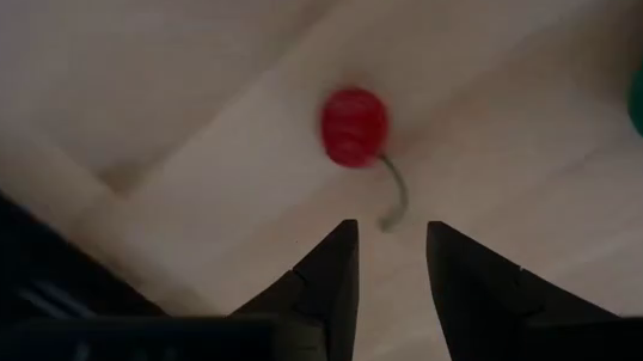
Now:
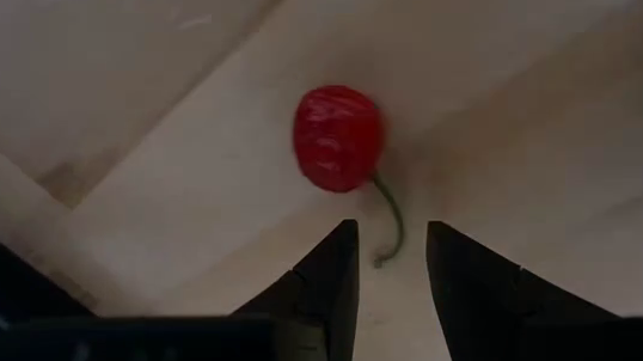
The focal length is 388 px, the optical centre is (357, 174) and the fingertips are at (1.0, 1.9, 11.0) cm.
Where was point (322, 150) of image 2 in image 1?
[342, 136]
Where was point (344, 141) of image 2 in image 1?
[359, 130]
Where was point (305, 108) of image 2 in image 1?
[330, 106]
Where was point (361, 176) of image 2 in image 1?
[371, 155]
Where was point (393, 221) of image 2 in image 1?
[397, 190]
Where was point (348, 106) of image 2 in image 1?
[361, 103]
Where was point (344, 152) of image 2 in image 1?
[359, 138]
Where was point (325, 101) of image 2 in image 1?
[345, 100]
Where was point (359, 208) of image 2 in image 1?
[369, 180]
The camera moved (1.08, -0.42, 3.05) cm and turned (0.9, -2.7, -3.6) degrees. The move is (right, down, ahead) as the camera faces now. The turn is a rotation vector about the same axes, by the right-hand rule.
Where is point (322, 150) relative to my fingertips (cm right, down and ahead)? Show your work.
Match in image 1: (342, 136)
Lens distortion: small
Corrected for the turn = (342, 136) rotated by (-0.9, 2.7, 3.6) degrees = (363, 142)
Disparity in x = 363 - 322 = 41 px
Pixels from centre = 363 - 357 = 6 px
Depth = (focal length * move right - pixels from centre * move ahead) / disparity = (388 * 1.08 - 6 * 3.05) / 41 = (419.04 - 18.3) / 41 = 400.74 / 41 = 9.8 cm
Right of the camera = (x - centre x) * depth / focal length = (322 - 357) * 9.8 / 388 = -0.9 cm
Down from the camera = (y - centre y) * depth / focal length = (150 - 174) * 9.8 / 388 = -0.6 cm
From the fingertips = (right, down, depth) - fingertips = (-0.9, -0.6, 9.8) - (1.0, 1.9, 11.0) = (-1.9, -2.5, -1.2) cm
Would closing now pinch that exact spot? no
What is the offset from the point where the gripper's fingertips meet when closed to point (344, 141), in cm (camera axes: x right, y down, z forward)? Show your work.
Match in image 1: (359, 130)
Lens distortion: small
Corrected for the turn = (359, 130) rotated by (-0.9, 2.7, 3.6) degrees = (380, 137)
Disparity in x = 380 - 344 = 36 px
Pixels from centre = 380 - 357 = 23 px
Depth = (focal length * move right - pixels from centre * move ahead) / disparity = (388 * 1.08 - 23 * 3.05) / 36 = (419.04 - 70.15) / 36 = 348.89 / 36 = 9.7 cm
Right of the camera = (x - centre x) * depth / focal length = (344 - 357) * 9.7 / 388 = -0.3 cm
Down from the camera = (y - centre y) * depth / focal length = (141 - 174) * 9.7 / 388 = -0.8 cm
From the fingertips = (right, down, depth) - fingertips = (-0.3, -0.8, 9.7) - (1.0, 1.9, 11.0) = (-1.3, -2.7, -1.3) cm
Would closing now pinch that exact spot? no
